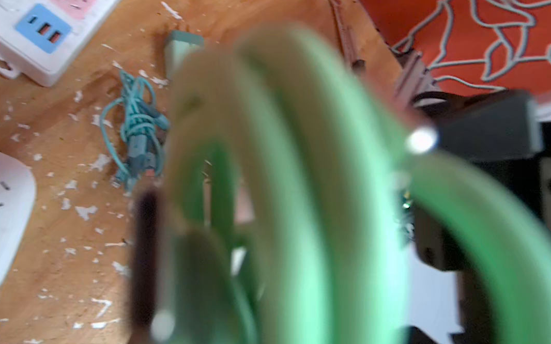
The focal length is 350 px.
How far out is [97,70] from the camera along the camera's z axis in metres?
0.309

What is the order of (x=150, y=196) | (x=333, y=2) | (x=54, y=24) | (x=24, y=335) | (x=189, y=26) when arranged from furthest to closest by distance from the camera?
1. (x=333, y=2)
2. (x=189, y=26)
3. (x=54, y=24)
4. (x=24, y=335)
5. (x=150, y=196)

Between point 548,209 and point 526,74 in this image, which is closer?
point 548,209

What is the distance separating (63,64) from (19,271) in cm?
15.9

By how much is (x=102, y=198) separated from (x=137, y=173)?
0.134ft

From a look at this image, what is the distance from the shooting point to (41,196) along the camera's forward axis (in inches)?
10.18

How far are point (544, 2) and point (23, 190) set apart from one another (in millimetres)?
776

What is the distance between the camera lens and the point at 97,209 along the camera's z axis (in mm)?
288

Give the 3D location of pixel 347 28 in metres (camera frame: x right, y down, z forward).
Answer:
(0.117, -0.228, 0.605)

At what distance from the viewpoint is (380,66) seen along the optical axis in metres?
0.653

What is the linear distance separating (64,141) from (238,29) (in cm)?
26.5

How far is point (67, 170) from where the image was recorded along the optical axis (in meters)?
0.275

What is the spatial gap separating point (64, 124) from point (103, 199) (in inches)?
2.83

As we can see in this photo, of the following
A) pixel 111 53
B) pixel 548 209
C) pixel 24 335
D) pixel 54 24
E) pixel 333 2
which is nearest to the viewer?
pixel 548 209

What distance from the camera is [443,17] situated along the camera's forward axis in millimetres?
705

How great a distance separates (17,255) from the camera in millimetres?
241

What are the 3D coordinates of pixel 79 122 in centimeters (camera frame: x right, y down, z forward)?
(-17.9, -4.2, 28.9)

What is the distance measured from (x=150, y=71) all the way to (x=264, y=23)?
20.2 cm

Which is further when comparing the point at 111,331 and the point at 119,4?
the point at 119,4

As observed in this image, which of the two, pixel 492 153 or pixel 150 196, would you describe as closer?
pixel 150 196

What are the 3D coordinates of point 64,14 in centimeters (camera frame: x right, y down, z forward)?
(-18.5, -13.0, 26.7)

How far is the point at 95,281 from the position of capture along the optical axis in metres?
0.277

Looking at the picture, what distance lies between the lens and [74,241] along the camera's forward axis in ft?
0.888
